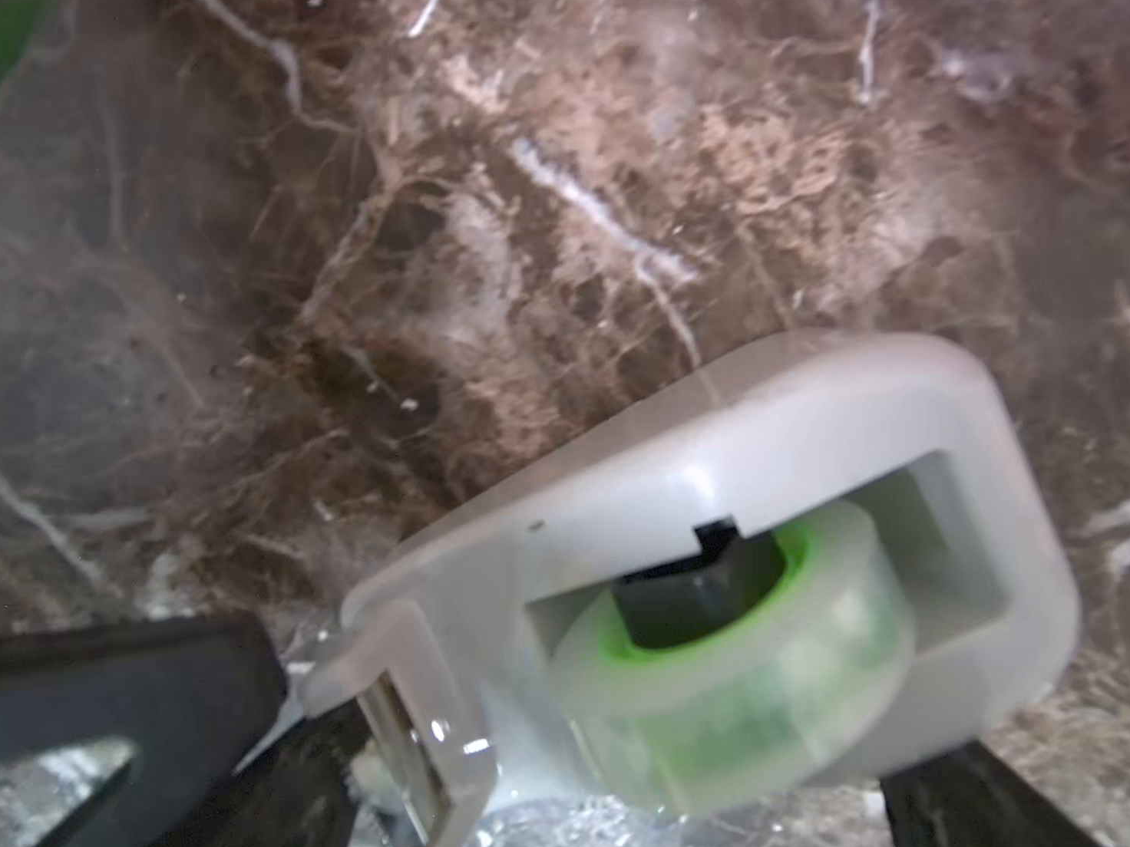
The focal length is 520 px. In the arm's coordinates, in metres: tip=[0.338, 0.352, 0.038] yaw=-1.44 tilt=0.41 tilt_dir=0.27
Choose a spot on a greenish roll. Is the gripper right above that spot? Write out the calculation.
Greenish roll: at (707, 722)
Where the gripper would land: (629, 642)
Error right in the image ~ 0.012 m
Error up in the image ~ 0.021 m (measured parallel to the ground, though from here the point appears below the landing spot)
Image right, in the arm's axes = (cos(yaw), sin(yaw)) = (cos(-1.44), sin(-1.44)) = (0.130, -0.991)
Image up, in the arm's axes = (-sin(yaw), cos(yaw)) = (0.991, 0.130)
Move = error right * image right + error up * image up = 0.012 * (0.130, -0.991) + 0.021 * (0.991, 0.130) = (0.022, -0.009) m
Goal = tip + move = (0.338, 0.352) + (0.022, -0.009) = (0.360, 0.343) m
Length of the move = sqrt(0.022**2 + (-0.009)**2) = 0.024 m
Lined up (within 0.02 m)? 0.024 >= 0.02, so no
